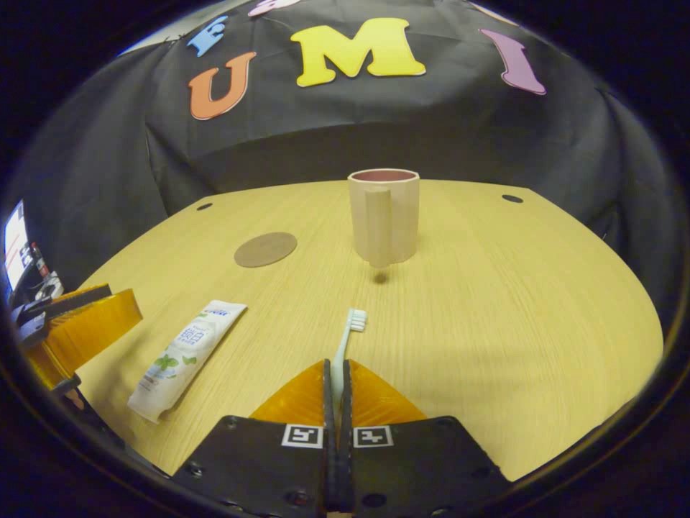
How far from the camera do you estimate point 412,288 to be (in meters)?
0.202

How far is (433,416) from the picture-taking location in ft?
0.315

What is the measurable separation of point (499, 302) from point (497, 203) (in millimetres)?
346

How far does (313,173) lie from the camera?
0.625 metres

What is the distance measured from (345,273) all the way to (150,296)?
0.869 feet

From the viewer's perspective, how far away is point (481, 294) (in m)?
0.181

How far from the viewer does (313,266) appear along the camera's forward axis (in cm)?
25.2

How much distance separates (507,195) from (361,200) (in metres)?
0.472

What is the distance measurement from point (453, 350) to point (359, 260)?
0.487ft

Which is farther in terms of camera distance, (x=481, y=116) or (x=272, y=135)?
(x=272, y=135)

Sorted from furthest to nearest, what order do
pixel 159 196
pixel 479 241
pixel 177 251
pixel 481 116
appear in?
pixel 159 196
pixel 481 116
pixel 177 251
pixel 479 241

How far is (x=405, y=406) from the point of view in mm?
84

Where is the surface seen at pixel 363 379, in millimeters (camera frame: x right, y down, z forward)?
(10, 75, 111)

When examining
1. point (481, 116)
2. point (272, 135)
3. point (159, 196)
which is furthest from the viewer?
point (159, 196)

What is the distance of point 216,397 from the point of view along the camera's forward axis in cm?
11.4

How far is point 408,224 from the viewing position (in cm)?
22.6

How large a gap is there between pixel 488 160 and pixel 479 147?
5.0cm

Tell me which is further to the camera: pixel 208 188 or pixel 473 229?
pixel 208 188

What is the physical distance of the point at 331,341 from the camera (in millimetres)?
159

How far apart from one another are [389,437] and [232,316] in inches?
6.69

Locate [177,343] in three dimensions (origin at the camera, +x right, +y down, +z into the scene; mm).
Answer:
(-136, 77, 138)

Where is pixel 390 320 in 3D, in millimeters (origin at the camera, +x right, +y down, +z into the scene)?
(36, 54, 171)
